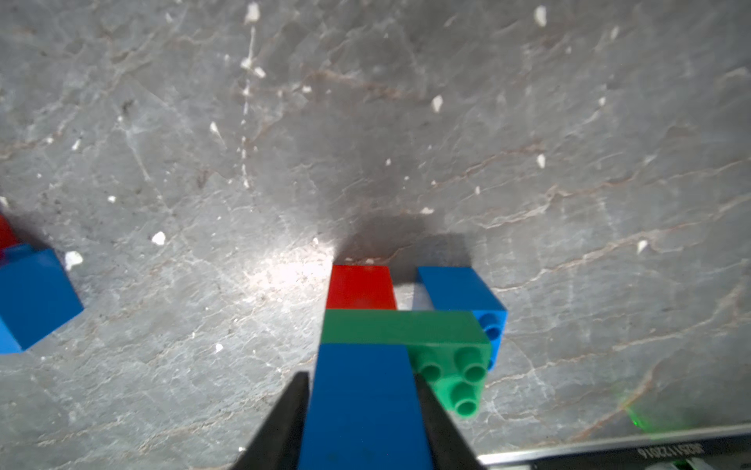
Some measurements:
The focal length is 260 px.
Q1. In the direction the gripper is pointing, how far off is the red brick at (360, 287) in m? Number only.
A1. 0.040

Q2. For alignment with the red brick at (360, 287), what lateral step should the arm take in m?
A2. 0.002 to the left

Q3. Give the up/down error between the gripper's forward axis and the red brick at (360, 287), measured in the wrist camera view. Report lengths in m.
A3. 0.011 up

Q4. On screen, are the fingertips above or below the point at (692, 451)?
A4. above

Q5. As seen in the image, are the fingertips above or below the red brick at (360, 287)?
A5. below

